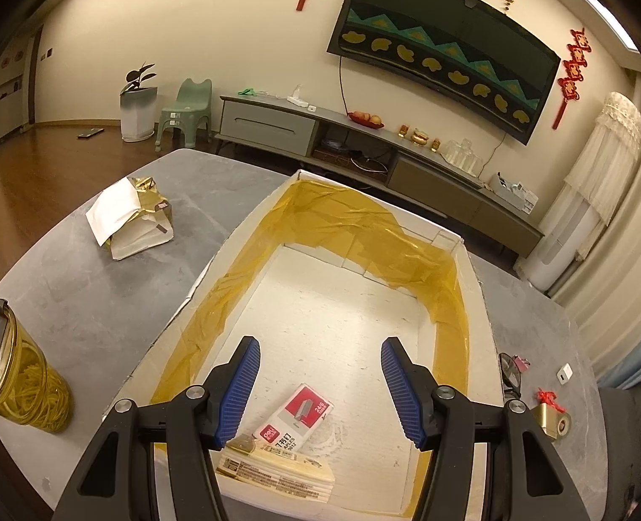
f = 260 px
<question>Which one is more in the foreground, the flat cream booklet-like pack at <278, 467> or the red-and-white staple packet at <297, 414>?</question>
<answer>The flat cream booklet-like pack.</answer>
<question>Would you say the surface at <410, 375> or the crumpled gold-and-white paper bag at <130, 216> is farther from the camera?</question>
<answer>The crumpled gold-and-white paper bag at <130, 216>.</answer>
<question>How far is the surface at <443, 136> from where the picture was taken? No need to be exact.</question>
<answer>Roughly 1463 millimeters.</answer>
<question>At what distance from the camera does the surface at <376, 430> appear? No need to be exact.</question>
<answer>Roughly 210 millimeters.</answer>
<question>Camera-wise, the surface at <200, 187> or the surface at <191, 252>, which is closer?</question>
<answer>The surface at <191, 252>.</answer>
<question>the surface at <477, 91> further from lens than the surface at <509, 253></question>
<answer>No.</answer>
